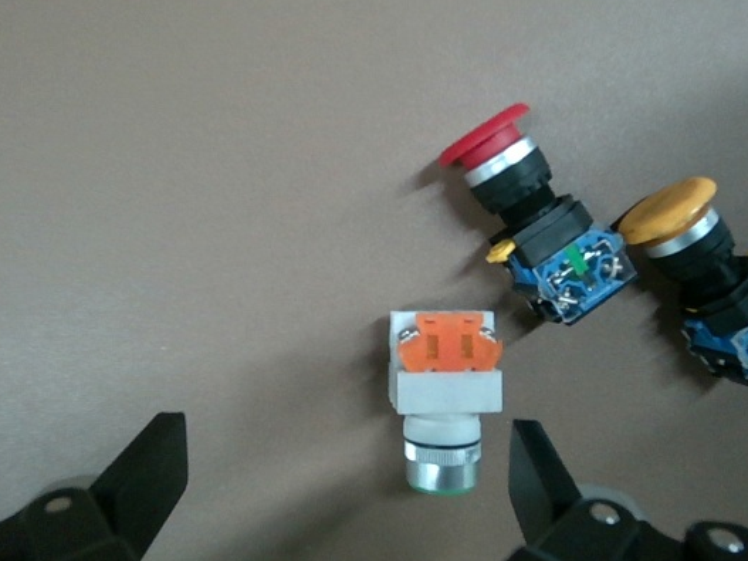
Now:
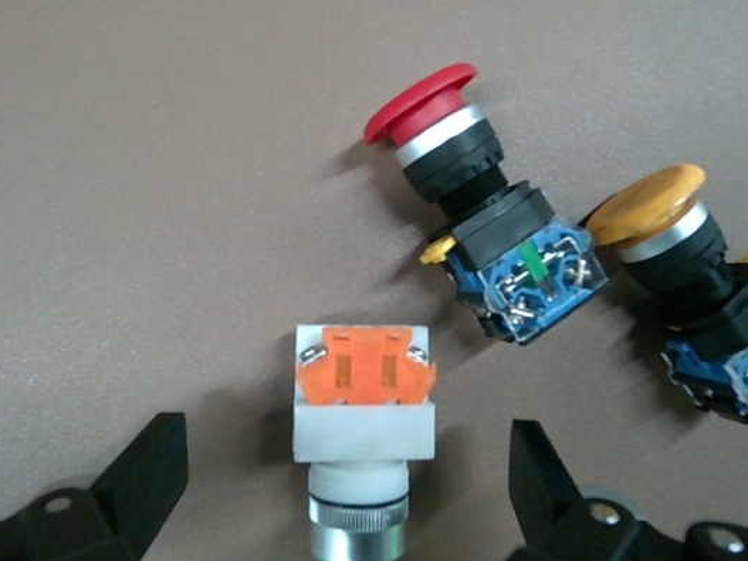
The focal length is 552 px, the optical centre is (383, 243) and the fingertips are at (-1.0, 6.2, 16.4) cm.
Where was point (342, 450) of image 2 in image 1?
[432, 405]
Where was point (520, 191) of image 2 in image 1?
[565, 204]
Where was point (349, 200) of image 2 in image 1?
[425, 211]
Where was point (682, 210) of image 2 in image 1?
[696, 217]
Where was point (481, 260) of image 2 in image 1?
[535, 260]
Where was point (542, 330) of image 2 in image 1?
[584, 313]
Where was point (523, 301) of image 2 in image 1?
[568, 291]
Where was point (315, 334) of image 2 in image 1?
[409, 318]
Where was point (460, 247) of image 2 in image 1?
[518, 250]
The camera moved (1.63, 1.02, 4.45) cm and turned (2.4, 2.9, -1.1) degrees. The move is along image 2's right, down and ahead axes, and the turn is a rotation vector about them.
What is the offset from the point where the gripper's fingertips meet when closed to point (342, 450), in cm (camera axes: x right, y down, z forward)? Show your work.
Match in image 1: (432, 405)
Lens distortion: small
With the camera's turn undone = (432, 405) rotated by (-2.4, -2.9, 1.1) degrees = (401, 431)
Disparity in x = 401 − 342 = 59 px
Pixels from centre = 401 − 383 = 18 px
Depth = (focal length × move right − pixels from centre × move ahead) / disparity = (552 × 1.63 − 18 × 4.45) / 59 = (899.76 − 80.1) / 59 = 819.66 / 59 = 13.9 cm
Right of the camera = (x − centre x) × depth / focal length = (342 − 383) × 13.9 / 552 = -1.0 cm
Down from the camera = (y − centre y) × depth / focal length = (450 − 243) × 13.9 / 552 = 5.2 cm
Offset = (right, down, depth) − fingertips = (-1.0, 5.2, 13.9) − (-1.0, 6.2, 16.4) = (0.0, -1.0, -2.5) cm
Would closing now pinch that exact spot? maybe
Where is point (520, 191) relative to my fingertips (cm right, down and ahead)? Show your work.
Match in image 1: (565, 204)
Lens distortion: small
With the camera's turn undone = (565, 204) rotated by (-2.4, -2.9, 1.1) degrees = (535, 231)
Disparity in y = 231 − 191 = 40 px
Pixels from centre = 231 − 243 = -12 px
Depth = (focal length × move down − pixels from centre × move ahead) / disparity = (552 × 1.02 − (-12) × 4.45) / 40 = (563.04 − (-53.4)) / 40 = 616.44 / 40 = 15.4 cm
Right of the camera = (x − centre x) × depth / focal length = (520 − 383) × 15.4 / 552 = 3.8 cm
Down from the camera = (y − centre y) × depth / focal length = (191 − 243) × 15.4 / 552 = -1.5 cm
Offset = (right, down, depth) − fingertips = (3.8, -1.5, 15.4) − (-1.0, 6.2, 16.4) = (4.8, -7.7, -1.0) cm
Would closing now pinch that exact spot? no
